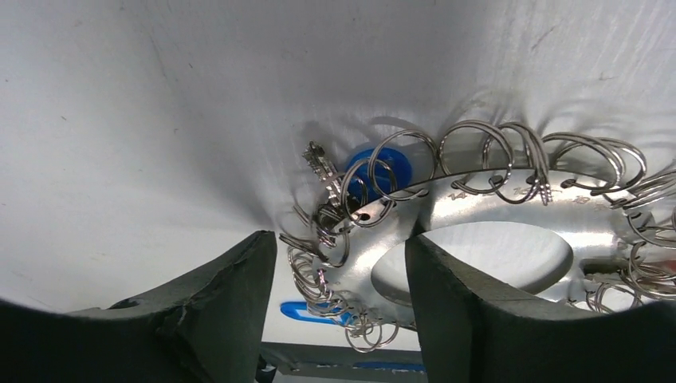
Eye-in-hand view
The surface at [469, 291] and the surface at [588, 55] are 5.8 cm apart.
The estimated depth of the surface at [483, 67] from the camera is 7.9 cm.
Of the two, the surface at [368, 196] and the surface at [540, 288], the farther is the surface at [540, 288].
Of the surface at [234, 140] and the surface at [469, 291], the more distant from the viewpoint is the surface at [234, 140].
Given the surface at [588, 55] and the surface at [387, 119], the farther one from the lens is the surface at [387, 119].
